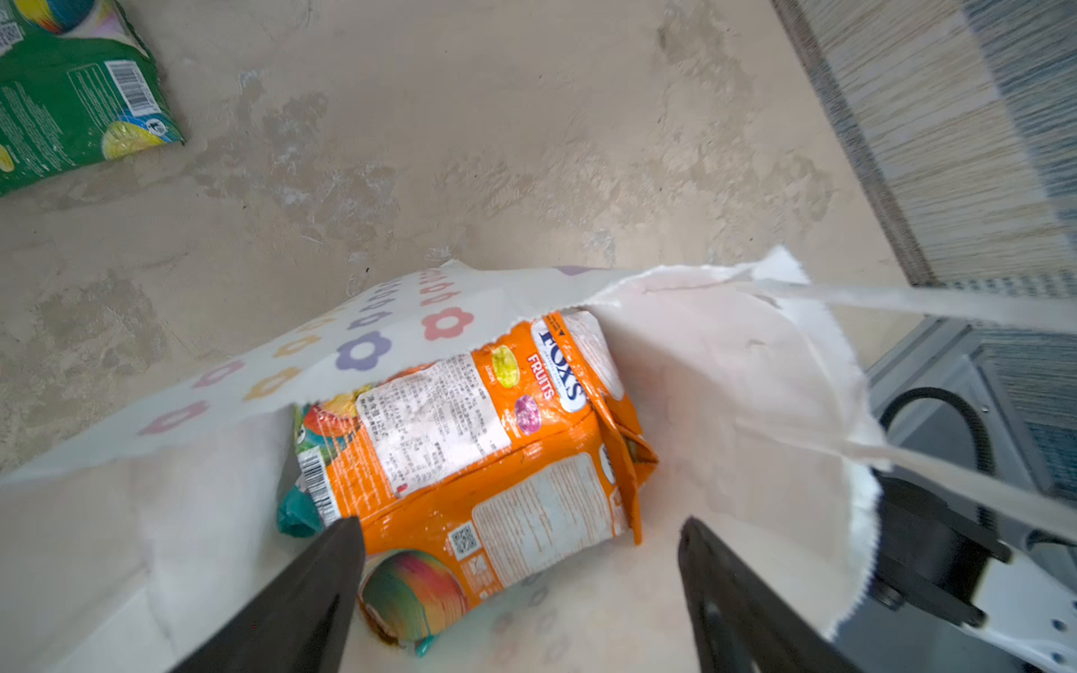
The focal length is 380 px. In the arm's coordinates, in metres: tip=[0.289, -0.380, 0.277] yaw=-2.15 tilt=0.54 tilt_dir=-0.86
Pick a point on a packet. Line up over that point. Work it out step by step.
Packet: at (484, 466)
Spot straight below the gripper: (485, 456)
Offset right in the image: about 0.000 m
Offset up in the image: about -0.005 m
Image right, in the arm's axes = (cos(yaw), sin(yaw)) = (cos(-2.15), sin(-2.15)) = (-0.547, -0.837)
Image up, in the arm's axes = (-sin(yaw), cos(yaw)) = (0.837, -0.547)
Move = offset right * image right + offset up * image up = 0.000 * (-0.547, -0.837) + (-0.005) * (0.837, -0.547) = (-0.004, 0.003) m
New position = tip + move = (0.289, -0.380) + (-0.004, 0.003) = (0.285, -0.377) m
Length of the move = sqrt((-0.004)^2 + 0.003^2) = 0.005 m
Lined up to begin with (within 0.02 m)? 0.005 < 0.02, so yes
